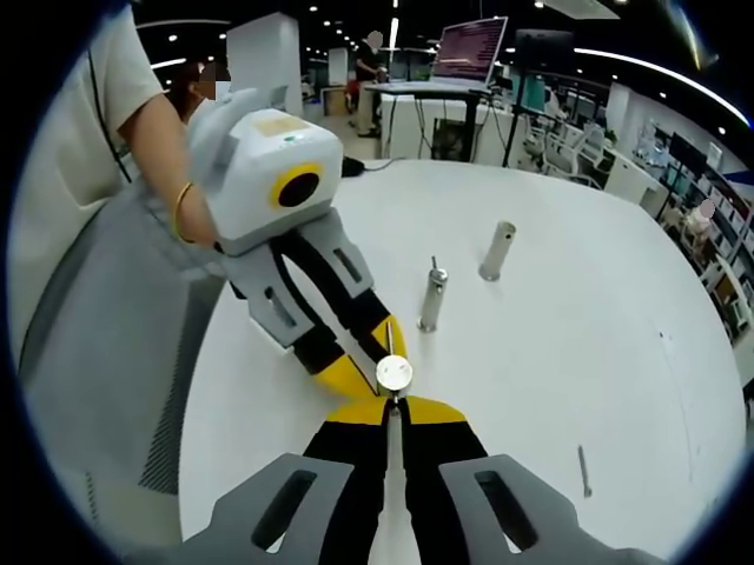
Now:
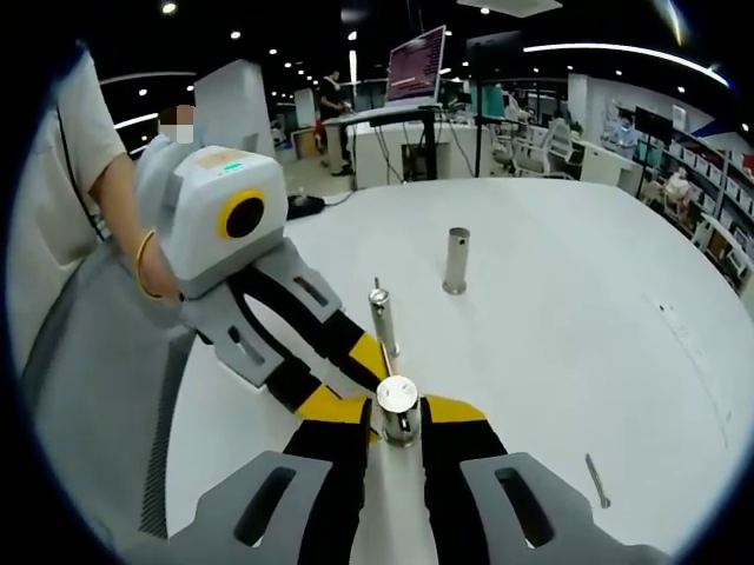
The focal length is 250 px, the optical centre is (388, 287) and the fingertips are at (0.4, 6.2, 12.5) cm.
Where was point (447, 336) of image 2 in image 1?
[479, 318]
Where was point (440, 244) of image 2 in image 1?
[481, 231]
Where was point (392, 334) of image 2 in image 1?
[438, 311]
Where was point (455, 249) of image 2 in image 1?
[499, 241]
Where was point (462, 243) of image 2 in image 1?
[508, 237]
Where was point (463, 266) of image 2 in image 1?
[502, 257]
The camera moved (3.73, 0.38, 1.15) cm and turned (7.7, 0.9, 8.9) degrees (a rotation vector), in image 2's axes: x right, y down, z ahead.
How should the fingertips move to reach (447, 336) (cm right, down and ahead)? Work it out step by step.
Match in image 1: (479, 318)
Lens distortion: too large to triangulate
Depth by eye: about 20.7 cm
Right of the camera = (x - centre x) * depth / focal length = (447 - 388) * 20.7 / 250 = 4.9 cm
Down from the camera = (y - centre y) * depth / focal length = (336 - 287) * 20.7 / 250 = 4.1 cm
From the fingertips = (right, down, depth) - fingertips = (4.9, 4.1, 20.7) - (0.4, 6.2, 12.5) = (4.5, -2.1, 8.2) cm
Between the fingers? no
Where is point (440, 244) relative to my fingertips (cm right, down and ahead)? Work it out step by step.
Match in image 1: (481, 231)
Lens distortion: too large to triangulate
Depth by eye: about 31.7 cm
Right of the camera: about 6.6 cm
Down from the camera: about -5.7 cm
From the fingertips = (right, down, depth) - fingertips = (6.6, -5.7, 31.7) - (0.4, 6.2, 12.5) = (6.2, -11.9, 19.2) cm
Between the fingers? no
